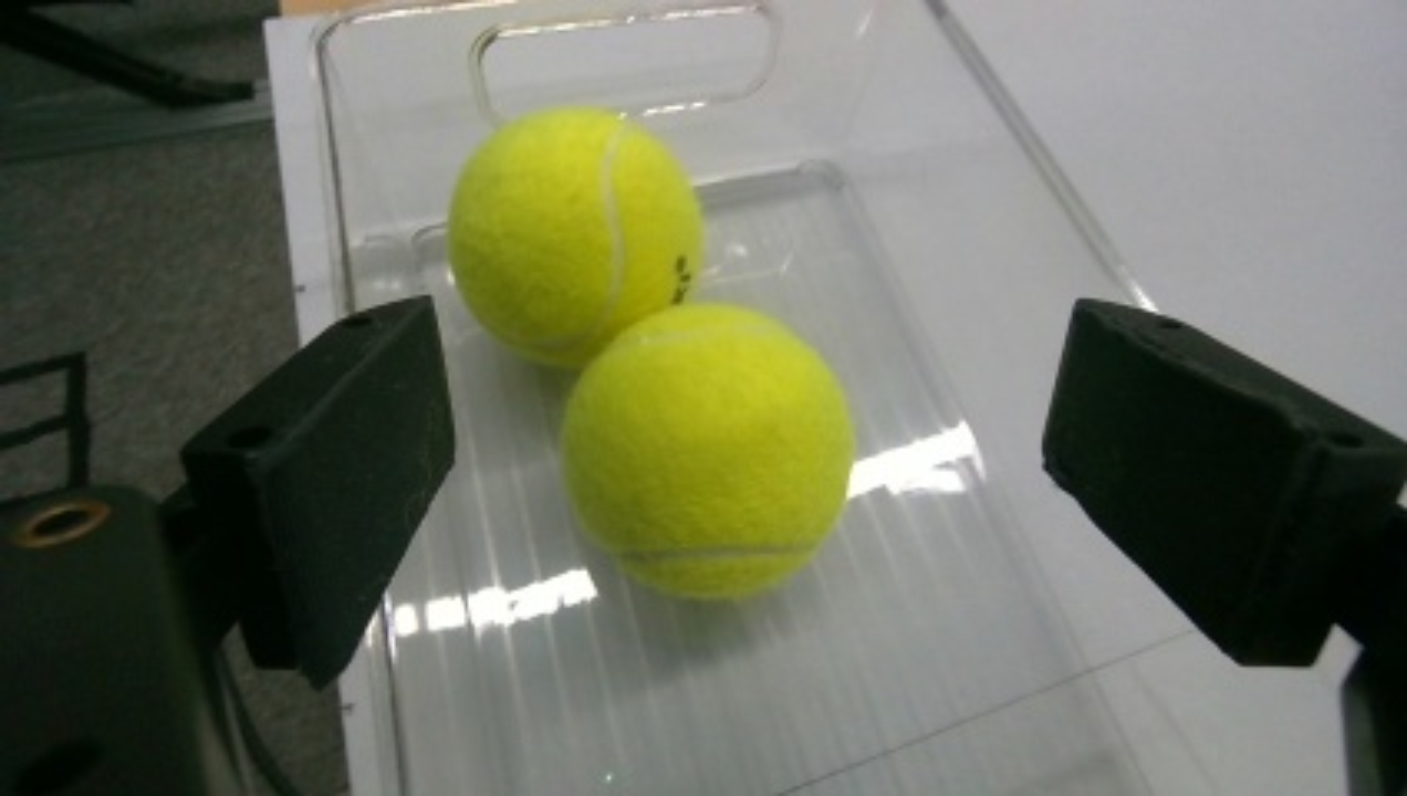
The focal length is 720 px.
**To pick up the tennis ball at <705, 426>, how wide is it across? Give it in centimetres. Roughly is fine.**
6 centimetres

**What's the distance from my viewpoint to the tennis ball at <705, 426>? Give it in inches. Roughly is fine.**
6 inches

